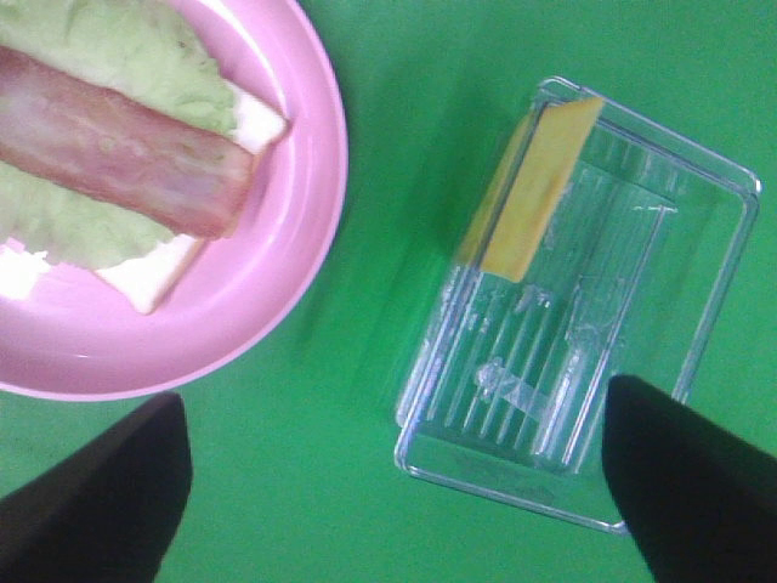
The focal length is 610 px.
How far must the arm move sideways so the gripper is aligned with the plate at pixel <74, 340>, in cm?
left by 13.9 centimeters
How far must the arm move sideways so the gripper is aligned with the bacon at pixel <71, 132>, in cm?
left by 12.8 centimeters
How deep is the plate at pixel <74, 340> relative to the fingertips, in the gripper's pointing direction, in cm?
14.8 centimeters
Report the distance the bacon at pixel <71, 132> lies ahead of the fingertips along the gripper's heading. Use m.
0.158 meters
